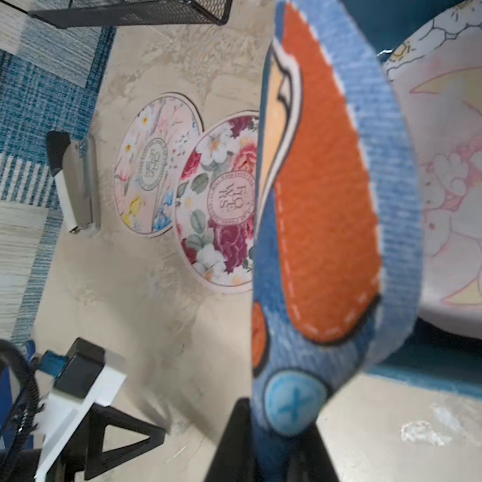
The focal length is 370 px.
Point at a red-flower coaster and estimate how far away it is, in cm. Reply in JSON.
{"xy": [217, 183], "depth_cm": 41.1}
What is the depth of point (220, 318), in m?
0.382
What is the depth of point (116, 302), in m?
0.487
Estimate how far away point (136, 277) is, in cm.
47.1
